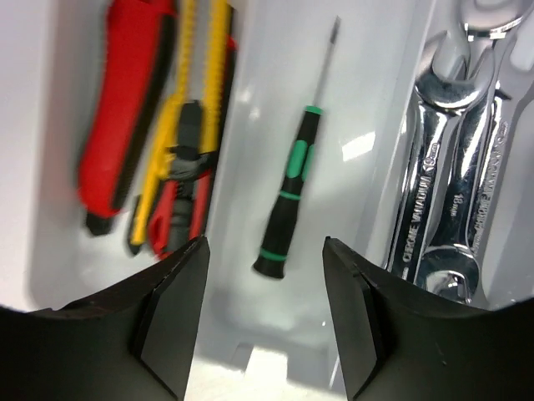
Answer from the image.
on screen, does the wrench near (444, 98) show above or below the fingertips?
Above
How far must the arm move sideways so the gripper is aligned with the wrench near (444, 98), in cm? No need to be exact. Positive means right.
9
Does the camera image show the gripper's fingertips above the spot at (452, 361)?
Yes
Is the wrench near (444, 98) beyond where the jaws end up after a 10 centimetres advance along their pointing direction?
No
